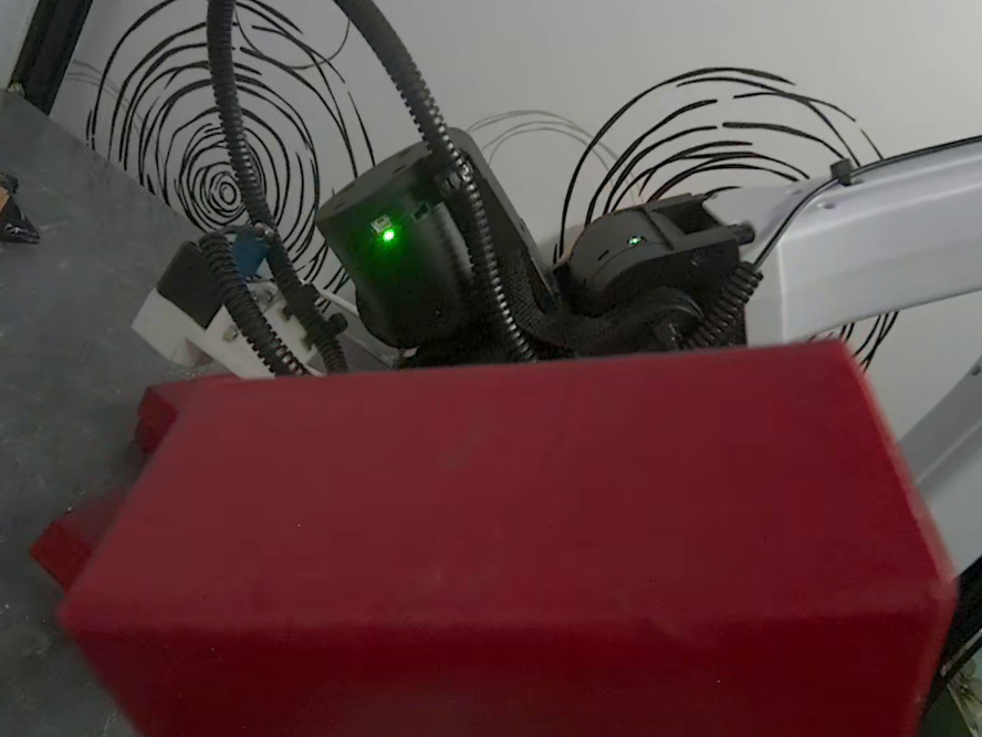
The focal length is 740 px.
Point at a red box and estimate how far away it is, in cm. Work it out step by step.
Position in the image: (509, 634)
Edges: (117, 698), (939, 644)
Apparent span = sqrt((939 - 117)^2 + (698 - 644)^2) = 824 px
Physical span: about 7.3 cm
Distance = focal length * physical span / apparent span = 740 * 7.3 / 824 = 6.6 cm
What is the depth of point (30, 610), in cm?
32.7
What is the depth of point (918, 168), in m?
0.31
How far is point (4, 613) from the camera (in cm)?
32.0
